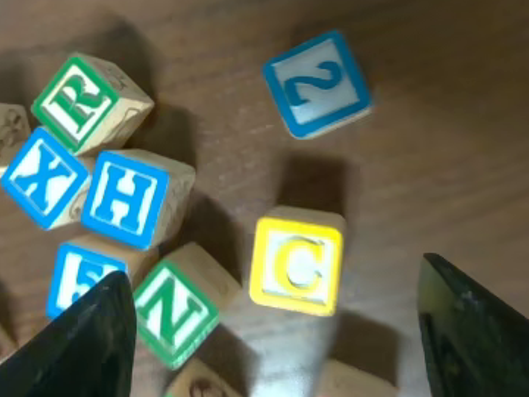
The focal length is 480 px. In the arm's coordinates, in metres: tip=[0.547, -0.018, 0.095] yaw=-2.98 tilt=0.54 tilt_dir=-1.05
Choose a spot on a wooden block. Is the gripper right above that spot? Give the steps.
Wooden block: pixel (300, 241)
Where the gripper would land: (304, 248)
Error right in the image ≈ -0.001 m
Error up in the image ≈ 0.002 m
Image right, in the arm's axes = (cos(yaw), sin(yaw)) = (cos(-2.98), sin(-2.98)) = (-0.987, -0.161)
Image up, in the arm's axes = (-sin(yaw), cos(yaw)) = (0.161, -0.987)
Move = error right · image right + error up · image up = -0.001 · (-0.987, -0.161) + 0.002 · (0.161, -0.987) = (0.001, -0.002) m
Target = tip + move = (0.547, -0.018) + (0.001, -0.002) = (0.548, -0.020) m
Distance to move = √(0.001² + (-0.002)²) = 0.002 m
Lined up (within 0.02 m)? 0.002 < 0.02, so yes
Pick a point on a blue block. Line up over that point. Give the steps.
Blue block: pixel (313, 75)
Where the gripper would land: (304, 248)
Error right in the image ≈ 0.004 m
Error up in the image ≈ 0.059 m
Image right, in the arm's axes = (cos(yaw), sin(yaw)) = (cos(-2.98), sin(-2.98)) = (-0.987, -0.161)
Image up, in the arm's axes = (-sin(yaw), cos(yaw)) = (0.161, -0.987)
Move = error right · image right + error up · image up = 0.004 · (-0.987, -0.161) + 0.059 · (0.161, -0.987) = (0.006, -0.059) m
Target = tip + move = (0.547, -0.018) + (0.006, -0.059) = (0.553, -0.077) m
Distance to move = √(0.006² + (-0.059)²) = 0.059 m
Lined up already (within 0.02 m)? 0.059 ≥ 0.02, so no
